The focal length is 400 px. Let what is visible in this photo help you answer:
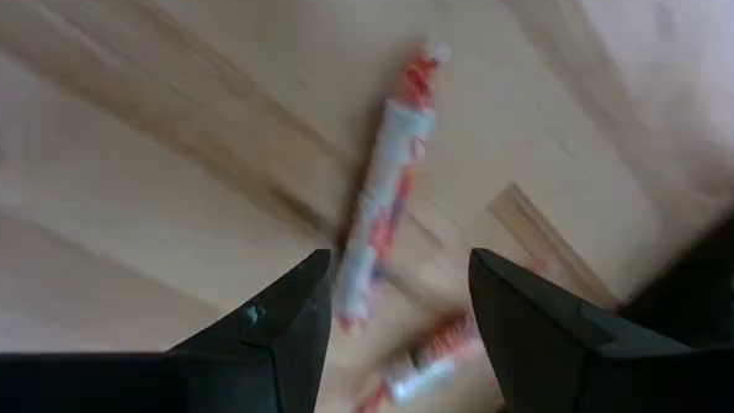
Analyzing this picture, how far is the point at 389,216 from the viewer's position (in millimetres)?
112

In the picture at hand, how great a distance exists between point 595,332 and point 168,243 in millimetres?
99

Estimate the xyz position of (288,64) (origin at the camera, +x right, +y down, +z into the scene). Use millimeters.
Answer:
(-18, -33, 93)

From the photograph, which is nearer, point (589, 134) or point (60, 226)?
point (60, 226)

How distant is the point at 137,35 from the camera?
83 millimetres

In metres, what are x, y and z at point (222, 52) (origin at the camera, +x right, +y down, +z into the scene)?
(-0.032, -0.034, 0.089)

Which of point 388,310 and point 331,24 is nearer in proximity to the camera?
point 331,24

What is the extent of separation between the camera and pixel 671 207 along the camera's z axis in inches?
5.97

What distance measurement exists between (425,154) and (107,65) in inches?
3.07

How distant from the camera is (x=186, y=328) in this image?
0.120m

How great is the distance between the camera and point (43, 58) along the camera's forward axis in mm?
81

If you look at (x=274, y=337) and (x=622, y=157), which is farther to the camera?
(x=622, y=157)

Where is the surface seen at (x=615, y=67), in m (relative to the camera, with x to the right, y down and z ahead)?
(0.074, -0.041, 0.116)

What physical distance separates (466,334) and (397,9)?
0.371ft

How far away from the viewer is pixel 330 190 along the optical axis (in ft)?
0.365

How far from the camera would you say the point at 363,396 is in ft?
0.511

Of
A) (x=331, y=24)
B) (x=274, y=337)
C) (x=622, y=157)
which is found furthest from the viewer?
(x=622, y=157)

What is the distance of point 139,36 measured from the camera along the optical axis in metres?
0.083

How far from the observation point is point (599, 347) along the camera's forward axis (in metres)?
0.059

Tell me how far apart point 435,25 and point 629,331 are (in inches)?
3.05

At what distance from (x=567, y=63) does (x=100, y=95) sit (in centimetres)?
11.8

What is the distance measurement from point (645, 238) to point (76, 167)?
189 mm

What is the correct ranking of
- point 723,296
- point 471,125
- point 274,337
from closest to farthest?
point 274,337 → point 471,125 → point 723,296
